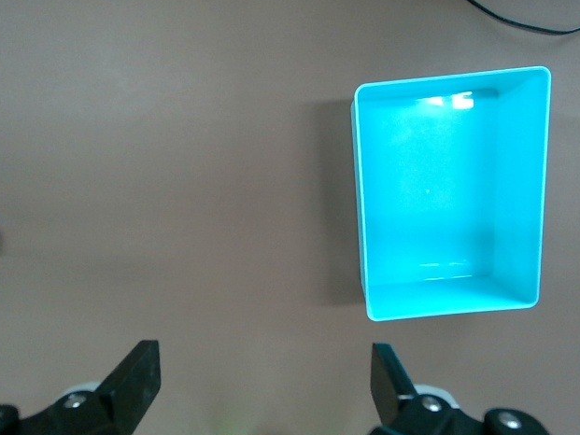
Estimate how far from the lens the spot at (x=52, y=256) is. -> 0.601 m.
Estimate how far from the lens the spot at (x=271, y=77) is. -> 0.538 m.
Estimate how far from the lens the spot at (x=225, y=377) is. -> 0.644 m.
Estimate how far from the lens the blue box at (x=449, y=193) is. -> 0.569 m.
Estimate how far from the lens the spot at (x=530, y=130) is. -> 0.481 m.
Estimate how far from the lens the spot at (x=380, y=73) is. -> 0.534 m.
